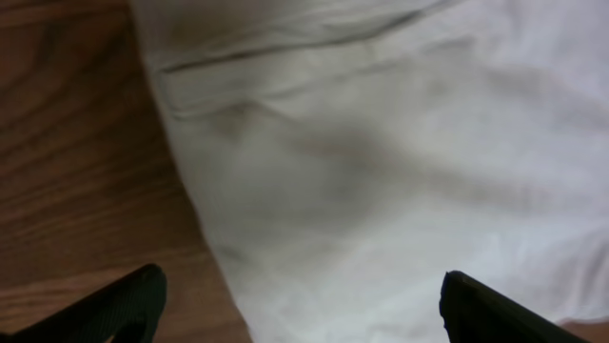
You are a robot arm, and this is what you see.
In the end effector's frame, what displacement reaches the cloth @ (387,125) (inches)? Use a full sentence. That's 1.7 inches to the right, 0.9 inches up and 3.3 inches forward.
